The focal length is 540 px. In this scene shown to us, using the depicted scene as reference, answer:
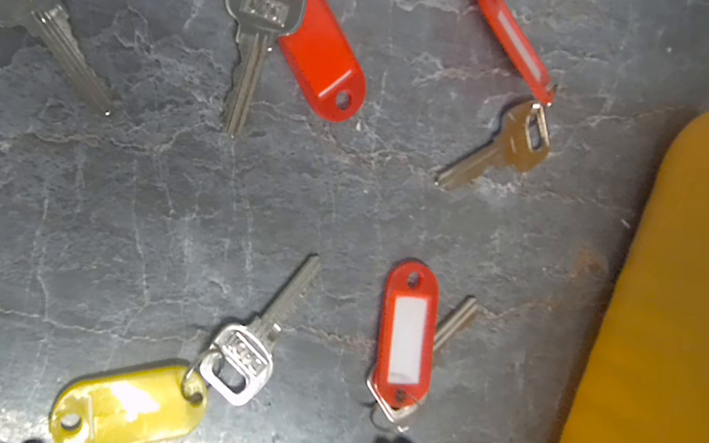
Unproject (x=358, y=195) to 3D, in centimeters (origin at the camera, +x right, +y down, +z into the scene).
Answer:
(0.0, -0.9, 19.7)

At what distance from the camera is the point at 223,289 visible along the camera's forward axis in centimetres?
17.6

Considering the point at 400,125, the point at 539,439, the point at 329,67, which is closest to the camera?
the point at 329,67

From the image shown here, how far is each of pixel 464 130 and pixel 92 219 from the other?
13.8 centimetres

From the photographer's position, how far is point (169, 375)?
16.9 centimetres

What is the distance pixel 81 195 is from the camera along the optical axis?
5.78 inches

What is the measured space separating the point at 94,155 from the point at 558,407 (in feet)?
0.698

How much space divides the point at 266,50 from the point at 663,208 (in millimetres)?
179

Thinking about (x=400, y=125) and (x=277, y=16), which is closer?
(x=277, y=16)

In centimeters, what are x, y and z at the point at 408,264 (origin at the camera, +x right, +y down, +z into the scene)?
(1.7, 1.4, 21.1)

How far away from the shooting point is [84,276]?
0.151 meters

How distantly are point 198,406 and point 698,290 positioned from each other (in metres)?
0.184

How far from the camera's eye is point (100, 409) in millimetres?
159

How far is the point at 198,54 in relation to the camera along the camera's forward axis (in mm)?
159

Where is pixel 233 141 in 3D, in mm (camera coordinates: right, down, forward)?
(-39, -24, 169)

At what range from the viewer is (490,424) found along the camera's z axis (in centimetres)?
24.5

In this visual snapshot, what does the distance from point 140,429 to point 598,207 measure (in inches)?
7.83

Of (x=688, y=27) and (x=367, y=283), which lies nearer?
(x=367, y=283)

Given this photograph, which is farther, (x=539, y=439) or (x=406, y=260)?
(x=539, y=439)

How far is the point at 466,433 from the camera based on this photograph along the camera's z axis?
0.240 m

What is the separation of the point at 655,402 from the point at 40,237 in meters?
0.223

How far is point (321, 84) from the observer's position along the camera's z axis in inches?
7.11

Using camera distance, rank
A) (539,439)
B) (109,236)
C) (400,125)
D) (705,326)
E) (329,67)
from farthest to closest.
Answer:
(539,439)
(705,326)
(400,125)
(329,67)
(109,236)
